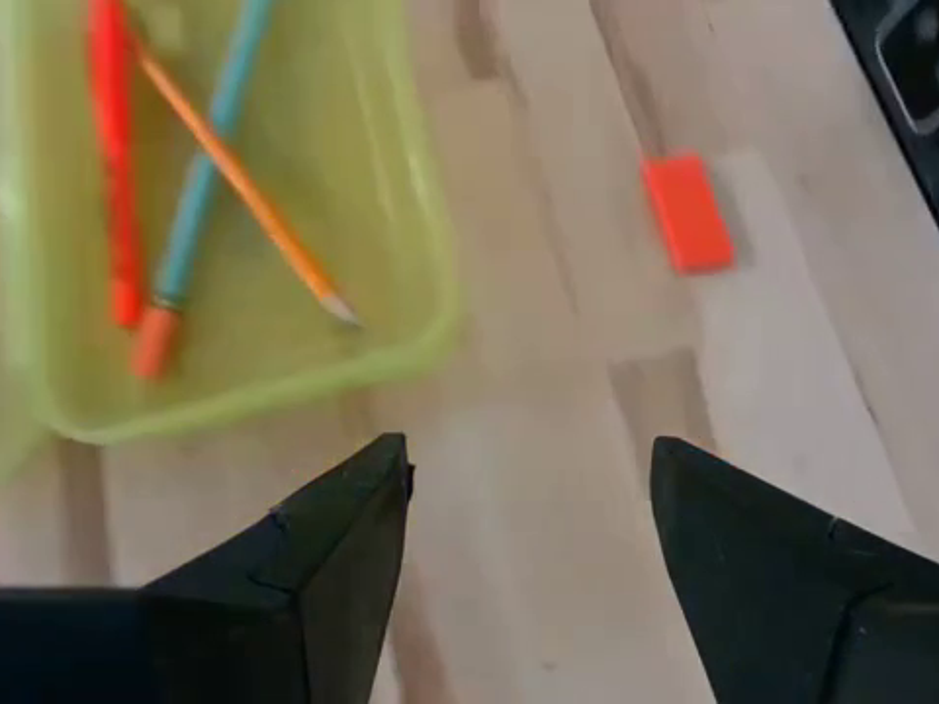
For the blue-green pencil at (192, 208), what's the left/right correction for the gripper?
Left: 12.0 cm
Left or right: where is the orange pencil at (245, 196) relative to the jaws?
Left
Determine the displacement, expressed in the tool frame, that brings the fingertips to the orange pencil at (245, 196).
Left: 9.8 cm, up: 3.2 cm, forward: 14.2 cm
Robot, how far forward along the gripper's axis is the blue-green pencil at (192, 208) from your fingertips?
~14.5 cm
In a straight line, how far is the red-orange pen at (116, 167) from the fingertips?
~22.0 cm
